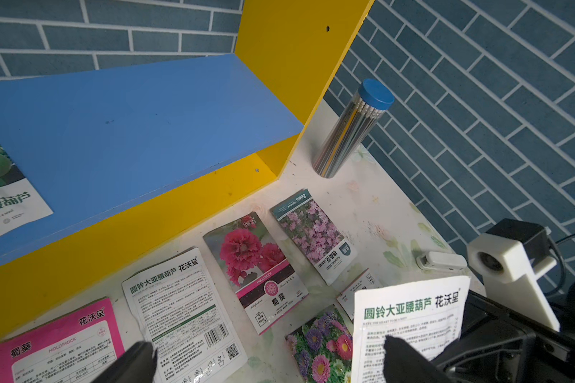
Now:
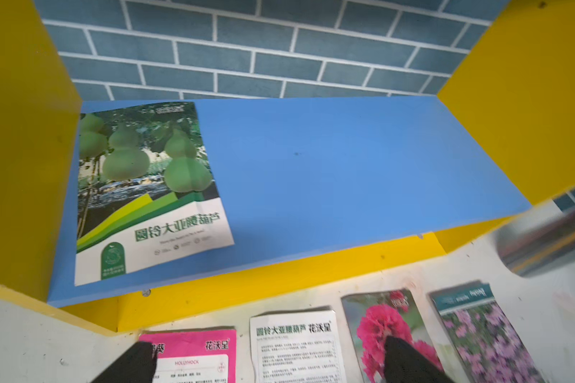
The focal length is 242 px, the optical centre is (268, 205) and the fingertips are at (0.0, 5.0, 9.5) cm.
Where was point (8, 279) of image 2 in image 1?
out of view
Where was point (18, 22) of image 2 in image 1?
out of view
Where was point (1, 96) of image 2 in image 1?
out of view
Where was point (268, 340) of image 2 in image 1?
[142, 292]
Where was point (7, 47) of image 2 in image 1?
out of view
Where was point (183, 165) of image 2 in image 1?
out of view
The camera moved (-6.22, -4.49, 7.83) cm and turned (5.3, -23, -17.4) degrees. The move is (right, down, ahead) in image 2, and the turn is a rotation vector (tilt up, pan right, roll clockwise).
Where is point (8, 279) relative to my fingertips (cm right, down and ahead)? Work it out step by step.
Match in image 1: out of view, so can't triangulate
Depth ≈ 13.6 cm
Right of the camera ≈ -14.6 cm
Down from the camera ≈ 3.8 cm
From the fingertips = (right, down, depth) − fingertips = (-14.6, 3.8, 13.6) − (0.0, 5.0, 9.5) = (-14.6, -1.2, 4.1) cm
Between the fingers? no
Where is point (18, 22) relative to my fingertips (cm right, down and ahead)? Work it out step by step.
Match in image 1: out of view, so can't triangulate
Depth ≈ 17.3 cm
Right of the camera ≈ -17.8 cm
Down from the camera ≈ -12.4 cm
From the fingertips = (right, down, depth) − fingertips = (-17.8, -12.4, 17.3) − (0.0, 5.0, 9.5) = (-17.8, -17.4, 7.8) cm
Between the fingers? no
